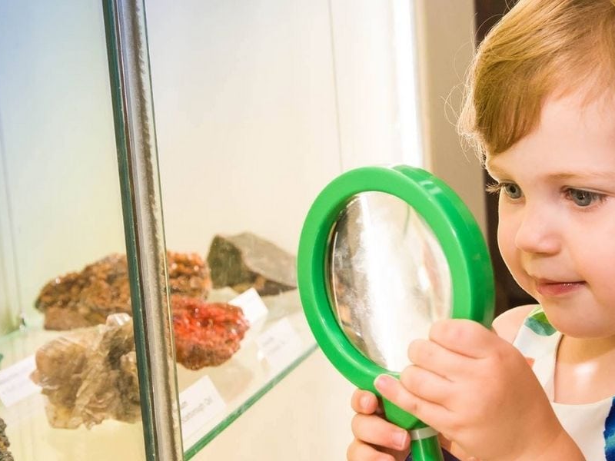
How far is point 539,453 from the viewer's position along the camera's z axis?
48cm

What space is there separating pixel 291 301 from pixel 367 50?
1.03 feet

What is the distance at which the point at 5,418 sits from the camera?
21.8 inches

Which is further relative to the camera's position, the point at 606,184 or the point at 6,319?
the point at 6,319

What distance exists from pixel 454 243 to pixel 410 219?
4 centimetres

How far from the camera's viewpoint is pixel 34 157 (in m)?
0.57

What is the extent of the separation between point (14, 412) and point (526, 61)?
1.39ft

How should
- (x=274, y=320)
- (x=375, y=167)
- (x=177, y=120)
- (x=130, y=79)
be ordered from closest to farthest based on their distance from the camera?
(x=375, y=167), (x=130, y=79), (x=177, y=120), (x=274, y=320)

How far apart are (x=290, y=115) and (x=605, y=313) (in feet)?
1.68

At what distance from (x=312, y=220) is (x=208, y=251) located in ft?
1.43

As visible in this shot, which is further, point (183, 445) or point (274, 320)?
point (274, 320)

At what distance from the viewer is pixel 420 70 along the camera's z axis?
848mm

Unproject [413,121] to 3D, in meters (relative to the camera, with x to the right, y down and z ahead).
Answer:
(0.11, -0.12, 0.86)

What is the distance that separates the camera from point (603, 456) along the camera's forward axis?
0.59m

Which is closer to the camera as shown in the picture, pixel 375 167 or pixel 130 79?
pixel 375 167

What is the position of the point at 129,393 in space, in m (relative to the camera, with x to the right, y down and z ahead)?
(-0.13, 0.12, 0.58)

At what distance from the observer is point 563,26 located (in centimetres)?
54

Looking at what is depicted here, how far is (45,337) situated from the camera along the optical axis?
1.97 feet

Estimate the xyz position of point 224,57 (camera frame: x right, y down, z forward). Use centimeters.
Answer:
(-9, -19, 87)

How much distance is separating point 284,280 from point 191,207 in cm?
23

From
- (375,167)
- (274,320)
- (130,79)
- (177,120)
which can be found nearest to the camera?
(375,167)

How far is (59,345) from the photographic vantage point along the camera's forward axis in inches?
23.6

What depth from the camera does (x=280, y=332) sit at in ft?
3.15
